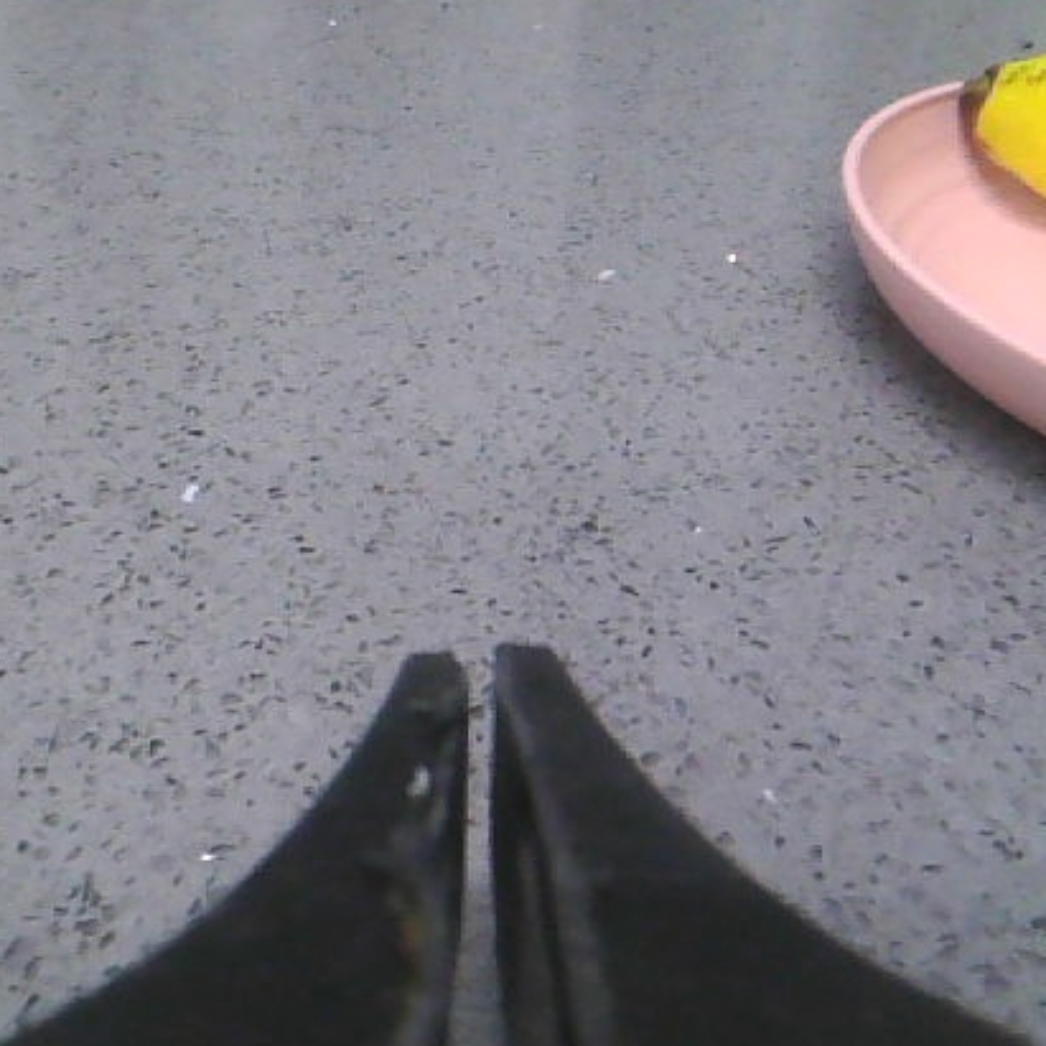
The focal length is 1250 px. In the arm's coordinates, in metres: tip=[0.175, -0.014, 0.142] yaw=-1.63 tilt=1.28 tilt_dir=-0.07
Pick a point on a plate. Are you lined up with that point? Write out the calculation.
Plate: at (1037, 316)
Where the gripper would land if lowered vertically: (441, 1029)
Error right in the picture ≈ 0.127 m
Error up in the picture ≈ 0.165 m
Picture right, in the arm's axes = (cos(yaw), sin(yaw)) = (cos(-1.63), sin(-1.63)) = (-0.059, -0.998)
Picture up, in the arm's axes = (-sin(yaw), cos(yaw)) = (0.998, -0.059)
Move = error right × picture right + error up × picture up = 0.127 × (-0.059, -0.998) + 0.165 × (0.998, -0.059) = (0.157, -0.136) m
Target = tip + move = (0.175, -0.014) + (0.157, -0.136) = (0.332, -0.150) m
Distance to move = √(0.157² + (-0.136)²) = 0.208 m
Lined up (within 0.02 m)? 0.208 ≥ 0.02, so no
